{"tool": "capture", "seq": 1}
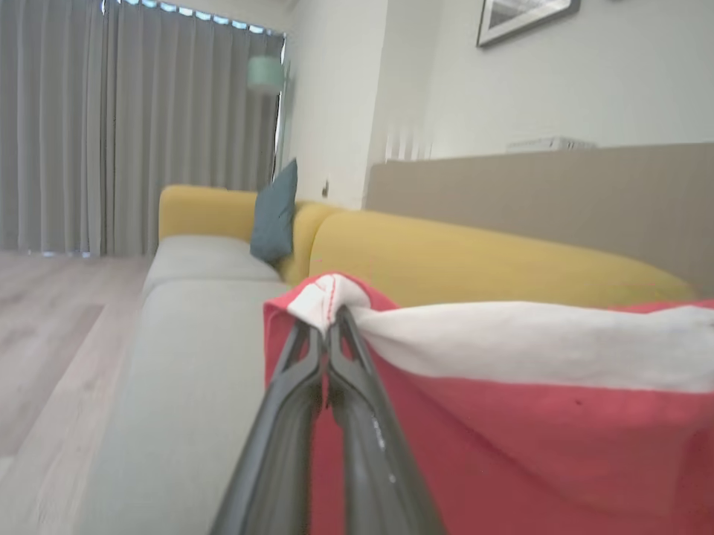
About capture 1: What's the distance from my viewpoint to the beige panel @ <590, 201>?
It's about 0.83 m away.

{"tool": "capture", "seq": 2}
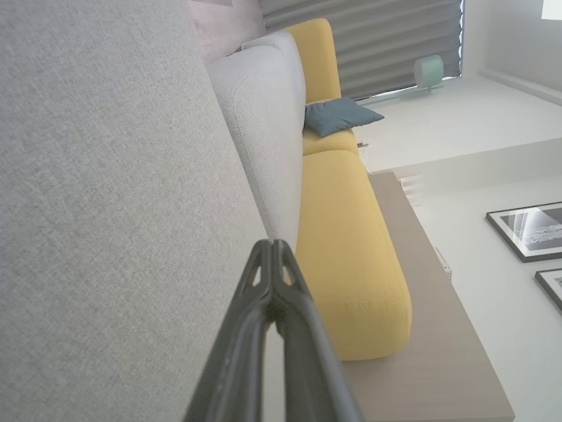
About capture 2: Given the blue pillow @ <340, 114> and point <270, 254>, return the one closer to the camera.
Going with point <270, 254>.

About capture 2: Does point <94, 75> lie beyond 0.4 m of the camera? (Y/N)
N

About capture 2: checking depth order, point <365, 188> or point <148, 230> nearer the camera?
Point <148, 230>.

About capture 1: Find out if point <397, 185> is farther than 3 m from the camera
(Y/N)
N

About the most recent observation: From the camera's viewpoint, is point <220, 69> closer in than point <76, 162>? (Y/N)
N

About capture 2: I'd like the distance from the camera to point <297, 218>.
I'd say 1.01 m.

